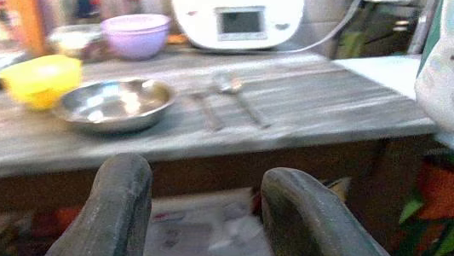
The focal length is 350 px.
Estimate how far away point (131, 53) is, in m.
0.697
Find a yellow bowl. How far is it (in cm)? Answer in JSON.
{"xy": [41, 80], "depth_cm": 45.7}
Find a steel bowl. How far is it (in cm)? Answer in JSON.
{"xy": [111, 103], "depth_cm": 47.1}
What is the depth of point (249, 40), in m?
0.718
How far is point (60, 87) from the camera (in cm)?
46.8
